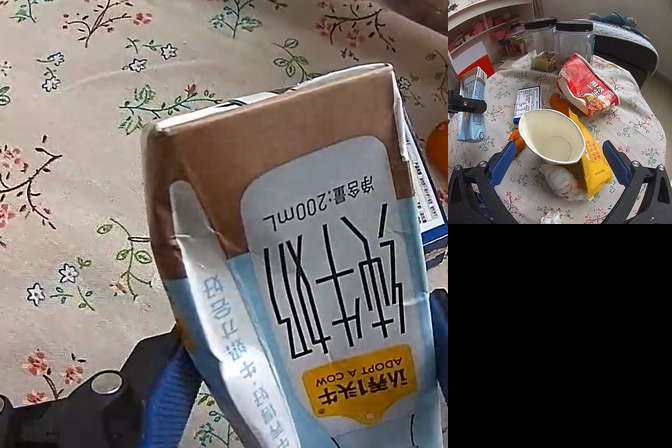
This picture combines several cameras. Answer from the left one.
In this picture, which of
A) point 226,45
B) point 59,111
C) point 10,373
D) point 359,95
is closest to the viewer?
point 359,95

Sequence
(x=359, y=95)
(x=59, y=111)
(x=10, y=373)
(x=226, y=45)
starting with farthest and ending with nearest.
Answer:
(x=226, y=45) → (x=59, y=111) → (x=10, y=373) → (x=359, y=95)

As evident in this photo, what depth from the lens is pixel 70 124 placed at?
0.196m

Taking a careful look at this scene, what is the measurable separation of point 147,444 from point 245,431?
2.7cm

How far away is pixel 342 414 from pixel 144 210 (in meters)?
0.128

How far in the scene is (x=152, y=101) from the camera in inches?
8.07

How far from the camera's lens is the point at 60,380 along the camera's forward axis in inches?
6.72

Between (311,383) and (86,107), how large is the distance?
167 mm

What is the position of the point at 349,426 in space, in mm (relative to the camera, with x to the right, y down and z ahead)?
(30, 53, 97)

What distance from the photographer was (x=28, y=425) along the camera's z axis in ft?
0.257

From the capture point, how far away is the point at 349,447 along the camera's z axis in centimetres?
9.8

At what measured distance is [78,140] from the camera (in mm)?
195

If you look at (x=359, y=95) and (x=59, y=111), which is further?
(x=59, y=111)

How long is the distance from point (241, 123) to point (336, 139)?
1.9 cm

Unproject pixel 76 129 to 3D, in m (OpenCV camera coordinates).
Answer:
(-0.073, -0.044, 0.196)

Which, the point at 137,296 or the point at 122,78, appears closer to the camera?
the point at 137,296

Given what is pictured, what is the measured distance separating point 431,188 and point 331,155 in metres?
0.143

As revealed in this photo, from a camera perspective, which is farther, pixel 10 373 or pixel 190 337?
pixel 10 373

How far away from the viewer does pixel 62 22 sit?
0.681 feet

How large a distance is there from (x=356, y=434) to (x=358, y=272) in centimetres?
4.6

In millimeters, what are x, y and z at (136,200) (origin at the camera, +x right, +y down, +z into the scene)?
(-41, -10, 193)

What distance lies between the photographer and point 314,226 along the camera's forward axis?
0.086 m

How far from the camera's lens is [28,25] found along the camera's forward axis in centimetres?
20.4
